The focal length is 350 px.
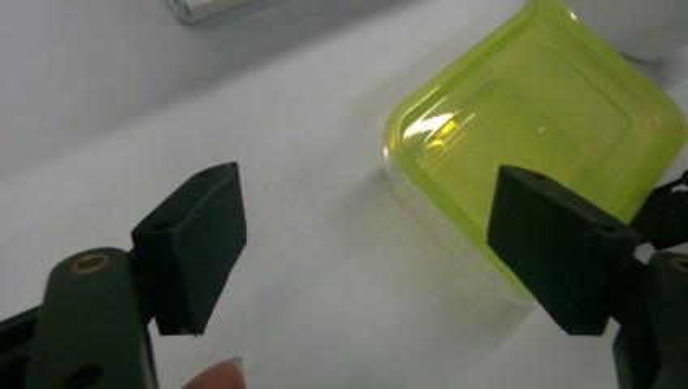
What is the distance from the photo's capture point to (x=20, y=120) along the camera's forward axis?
0.574ft

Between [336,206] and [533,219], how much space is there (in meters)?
0.113

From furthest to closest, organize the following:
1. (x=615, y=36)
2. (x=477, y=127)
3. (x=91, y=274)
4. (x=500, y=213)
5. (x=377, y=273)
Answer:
(x=615, y=36), (x=477, y=127), (x=377, y=273), (x=500, y=213), (x=91, y=274)

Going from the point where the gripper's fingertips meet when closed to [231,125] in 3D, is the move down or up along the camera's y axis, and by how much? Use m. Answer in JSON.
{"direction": "up", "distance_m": 0.034}

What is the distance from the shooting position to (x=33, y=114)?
177 mm

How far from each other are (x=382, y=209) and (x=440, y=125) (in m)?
0.069

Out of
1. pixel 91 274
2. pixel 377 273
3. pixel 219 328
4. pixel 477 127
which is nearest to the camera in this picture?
pixel 91 274

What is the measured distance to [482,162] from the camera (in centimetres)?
21.6

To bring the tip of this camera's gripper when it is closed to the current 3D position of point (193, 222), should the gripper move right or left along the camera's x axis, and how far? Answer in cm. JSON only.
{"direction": "left", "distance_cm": 3.7}

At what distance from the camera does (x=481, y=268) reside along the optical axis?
193 millimetres

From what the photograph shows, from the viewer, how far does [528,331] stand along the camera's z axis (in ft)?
0.610

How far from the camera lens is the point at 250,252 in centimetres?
17.4

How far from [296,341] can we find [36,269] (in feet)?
0.393

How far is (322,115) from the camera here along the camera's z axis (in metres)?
0.207

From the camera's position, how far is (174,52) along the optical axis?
20.4cm

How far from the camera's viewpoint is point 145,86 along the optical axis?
0.635 feet

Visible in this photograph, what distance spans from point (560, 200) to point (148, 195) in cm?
17.4

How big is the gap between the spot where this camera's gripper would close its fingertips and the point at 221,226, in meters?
0.042

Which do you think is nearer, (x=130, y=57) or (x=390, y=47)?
(x=130, y=57)

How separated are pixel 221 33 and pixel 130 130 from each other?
81 mm

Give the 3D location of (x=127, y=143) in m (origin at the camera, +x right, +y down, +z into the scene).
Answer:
(-0.112, -0.027, 0.181)

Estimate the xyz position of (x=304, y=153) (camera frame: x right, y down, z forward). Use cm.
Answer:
(-2.2, -2.3, 19.7)

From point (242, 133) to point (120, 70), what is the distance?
0.077 meters

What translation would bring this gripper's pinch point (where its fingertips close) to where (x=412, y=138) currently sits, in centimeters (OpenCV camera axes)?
(3.7, -2.9, 10.4)

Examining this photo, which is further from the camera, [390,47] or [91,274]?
[390,47]

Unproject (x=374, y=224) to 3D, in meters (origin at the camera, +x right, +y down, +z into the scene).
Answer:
(0.016, 0.016, 0.190)

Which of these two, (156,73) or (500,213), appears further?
(156,73)
